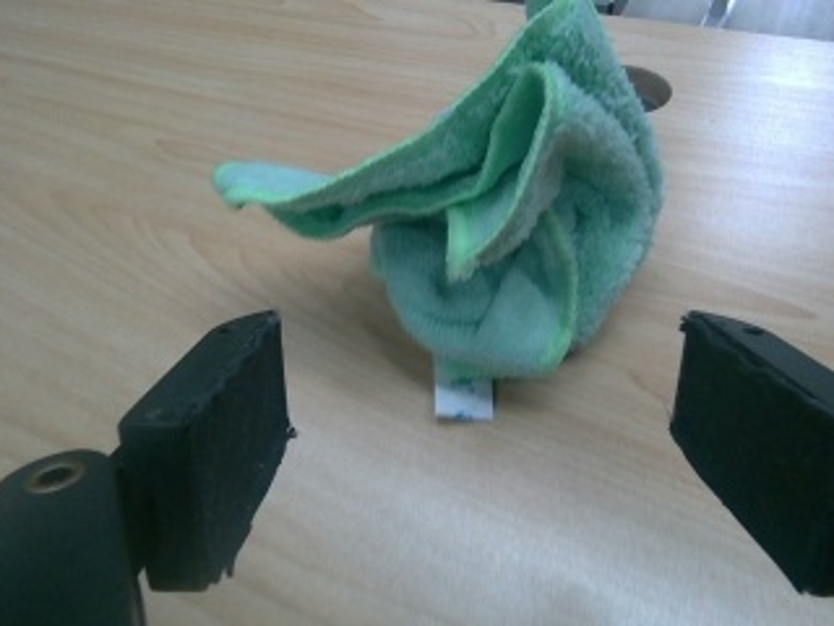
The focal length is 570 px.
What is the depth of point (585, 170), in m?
0.170
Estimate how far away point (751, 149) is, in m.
0.272
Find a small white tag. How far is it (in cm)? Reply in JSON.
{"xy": [465, 395], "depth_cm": 19.9}
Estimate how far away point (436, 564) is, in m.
0.166
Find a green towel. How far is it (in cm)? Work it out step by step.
Location: (512, 202)
Edges: (424, 132), (549, 369)
Apparent span = √((549 - 424)² + (369 - 132)²) = 268 px
Physical span ≈ 8.2 cm
Distance from the camera = focal length · physical span / apparent span = 570 · 8.2 / 268 = 17.4 cm
